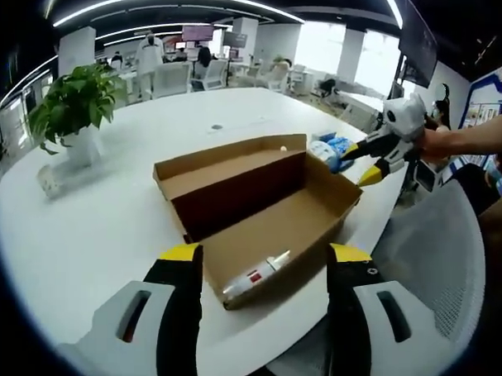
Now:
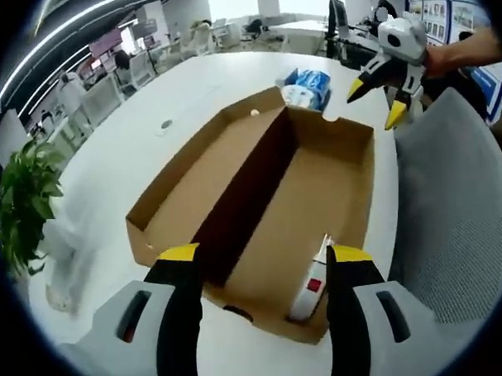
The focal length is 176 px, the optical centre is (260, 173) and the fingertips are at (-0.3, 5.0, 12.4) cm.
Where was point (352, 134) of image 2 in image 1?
[345, 190]
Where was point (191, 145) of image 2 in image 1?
[227, 147]
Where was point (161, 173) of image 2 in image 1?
[195, 153]
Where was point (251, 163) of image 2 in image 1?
[260, 173]
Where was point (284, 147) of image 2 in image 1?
[291, 181]
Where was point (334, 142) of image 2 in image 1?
[330, 193]
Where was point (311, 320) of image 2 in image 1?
[236, 298]
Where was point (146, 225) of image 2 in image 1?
[164, 179]
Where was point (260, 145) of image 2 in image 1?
[270, 166]
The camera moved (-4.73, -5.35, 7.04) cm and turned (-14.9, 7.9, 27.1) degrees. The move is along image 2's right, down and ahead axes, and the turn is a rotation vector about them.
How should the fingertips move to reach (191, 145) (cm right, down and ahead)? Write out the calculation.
Match in image 1: (227, 147)
Lens distortion: too large to triangulate
Depth ≈ 31.4 cm
Right of the camera ≈ -13.1 cm
Down from the camera ≈ -5.3 cm
From the fingertips = (right, down, depth) − fingertips = (-13.1, -5.3, 31.4) − (-0.3, 5.0, 12.4) = (-12.8, -10.3, 19.0) cm
Between the fingers? no
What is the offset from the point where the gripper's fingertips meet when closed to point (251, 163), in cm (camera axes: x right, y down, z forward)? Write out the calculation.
Match in image 1: (260, 173)
Lens distortion: small
Corrected for the turn = (260, 173) rotated by (14.9, -7.9, -27.1) degrees = (225, 133)
Disparity in y = 133 − 163 = -30 px
Pixels from centre = 133 − 173 = -40 px
Depth = (focal length × move down − pixels from centre × move ahead) ÷ disparity = (176 × (-5.35) − (-40) × 7.04) ÷ (-30) = (-941.6 − (-281.6)) ÷ (-30) = -660 ÷ (-30) = 22.0 cm
Right of the camera = (x − centre x) × depth ÷ focal length = (251 − 260) × 22.0 ÷ 176 = -1.1 cm
Down from the camera = (y − centre y) × depth ÷ focal length = (163 − 173) × 22.0 ÷ 176 = -1.2 cm
From the fingertips = (right, down, depth) − fingertips = (-1.1, -1.2, 22.0) − (-0.3, 5.0, 12.4) = (-0.8, -6.2, 9.6) cm
Between the fingers? no
